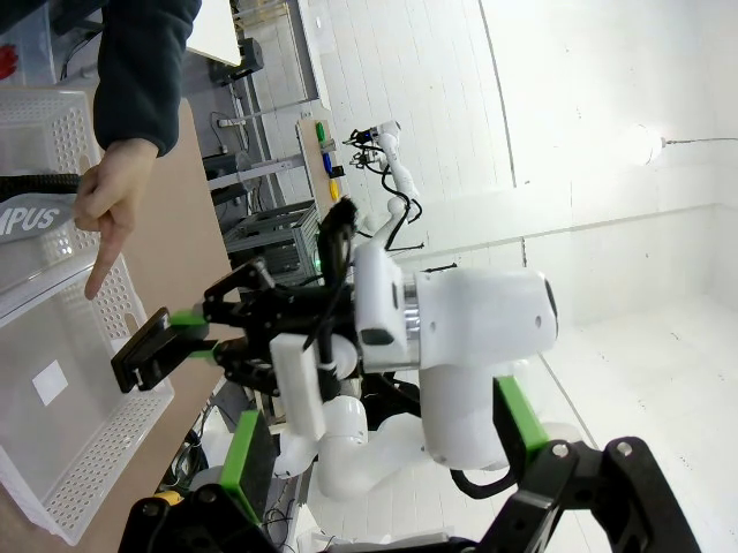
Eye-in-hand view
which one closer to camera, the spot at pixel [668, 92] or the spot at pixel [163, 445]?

the spot at pixel [163, 445]

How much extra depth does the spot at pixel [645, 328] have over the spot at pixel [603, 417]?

85 cm

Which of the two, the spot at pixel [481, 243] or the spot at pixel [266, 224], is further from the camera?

the spot at pixel [481, 243]

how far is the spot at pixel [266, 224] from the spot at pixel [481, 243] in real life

215 cm

